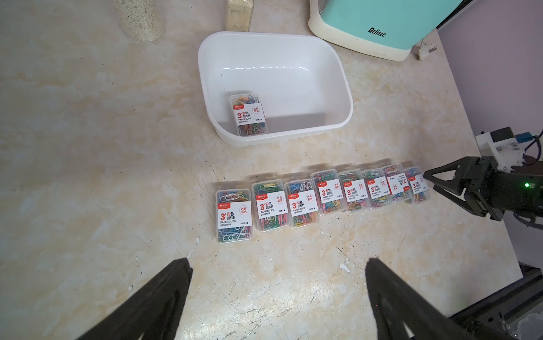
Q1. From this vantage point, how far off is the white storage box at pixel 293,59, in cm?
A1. roughly 36.7 centimetres

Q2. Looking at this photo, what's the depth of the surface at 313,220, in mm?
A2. roughly 302 millimetres

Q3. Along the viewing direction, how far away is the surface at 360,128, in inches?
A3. roughly 15.7 inches

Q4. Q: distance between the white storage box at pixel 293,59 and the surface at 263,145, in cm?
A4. roughly 17.2 centimetres

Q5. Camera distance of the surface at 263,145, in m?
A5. roughly 0.329 metres

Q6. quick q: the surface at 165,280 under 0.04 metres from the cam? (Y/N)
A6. N

